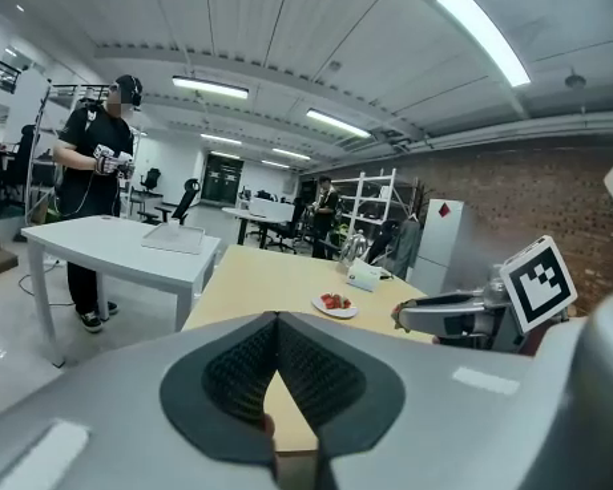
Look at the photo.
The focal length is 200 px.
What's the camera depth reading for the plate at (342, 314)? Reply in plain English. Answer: About 0.6 m from the camera.
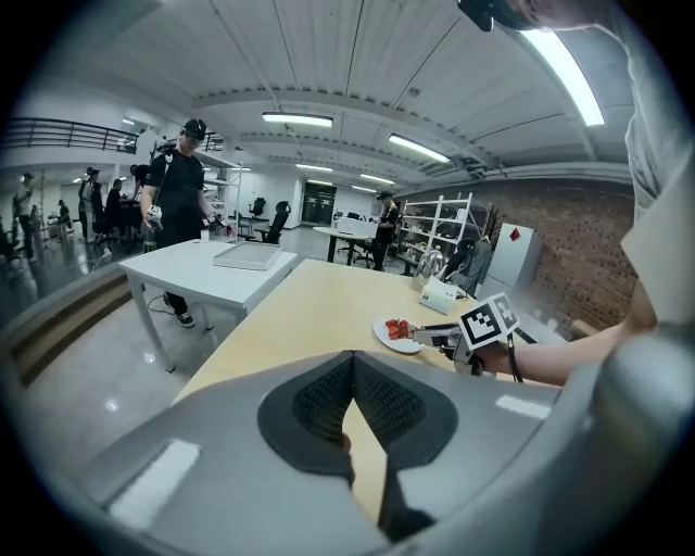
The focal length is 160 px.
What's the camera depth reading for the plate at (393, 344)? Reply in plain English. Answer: About 0.4 m from the camera.
